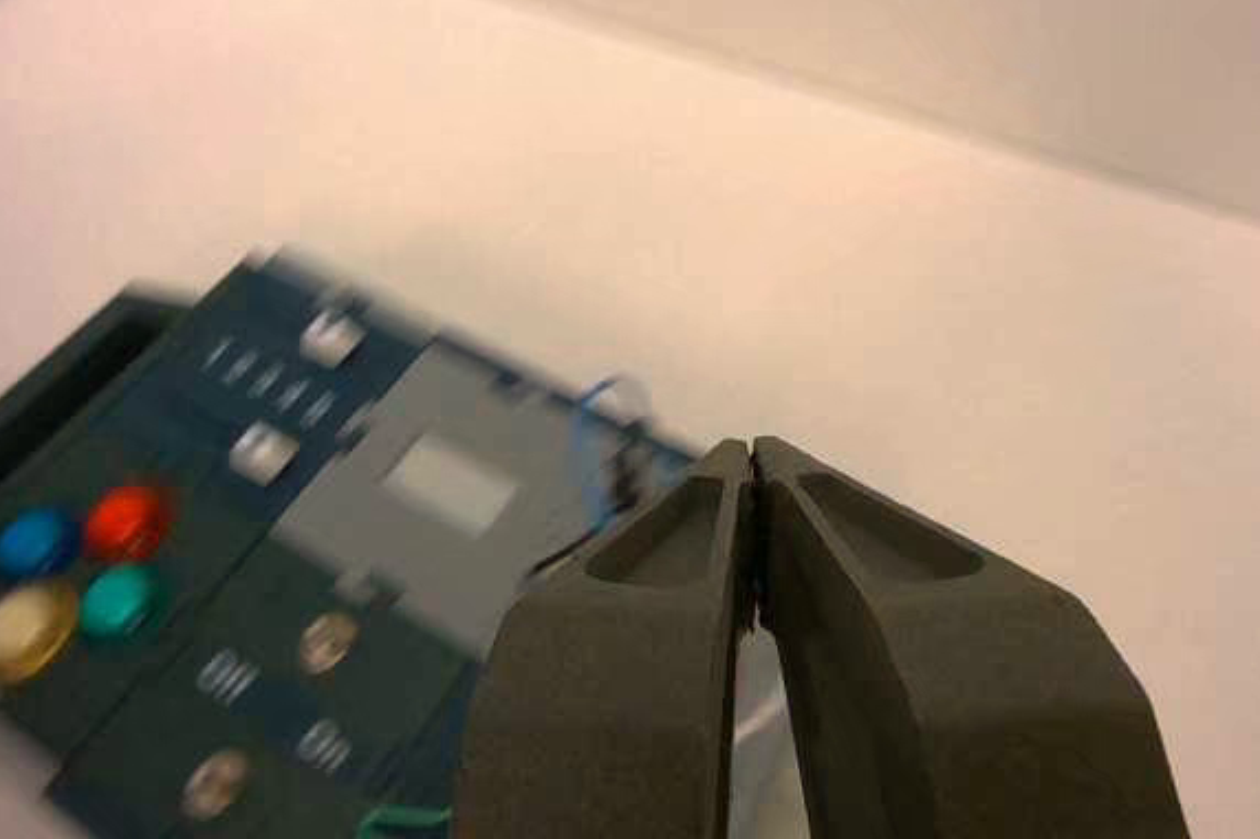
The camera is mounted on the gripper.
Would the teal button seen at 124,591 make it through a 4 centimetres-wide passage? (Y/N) Y
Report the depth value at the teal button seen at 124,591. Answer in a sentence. Along the camera's viewing axis, the teal button seen at 124,591 is 33.4 centimetres out.
